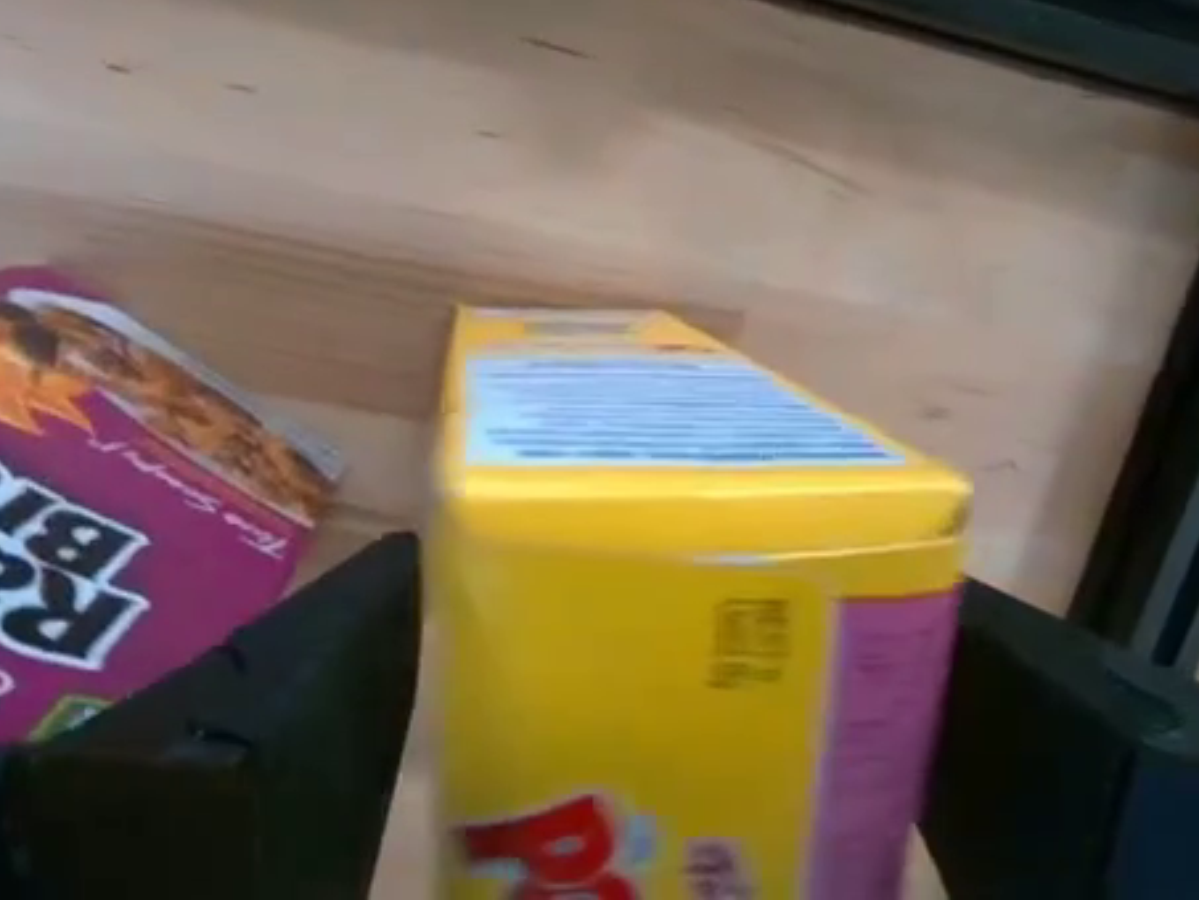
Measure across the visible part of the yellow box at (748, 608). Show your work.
Real size ≈ 4.7 cm
Endpoints: (426, 601), (955, 613)
Apparent size = √((955 − 426)² + (613 − 601)²) = 529 px
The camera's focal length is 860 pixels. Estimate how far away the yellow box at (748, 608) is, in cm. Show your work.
Depth = focal length × real size ÷ apparent size = 860 × 4.7 ÷ 529 = 7.6 cm
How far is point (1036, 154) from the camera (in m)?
0.180
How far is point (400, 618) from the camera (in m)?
0.091
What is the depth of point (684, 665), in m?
0.076
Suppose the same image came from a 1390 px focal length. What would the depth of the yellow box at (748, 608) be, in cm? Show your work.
Depth = focal length × real size ÷ apparent size = 1390 × 4.7 ÷ 529 = 12.3 cm
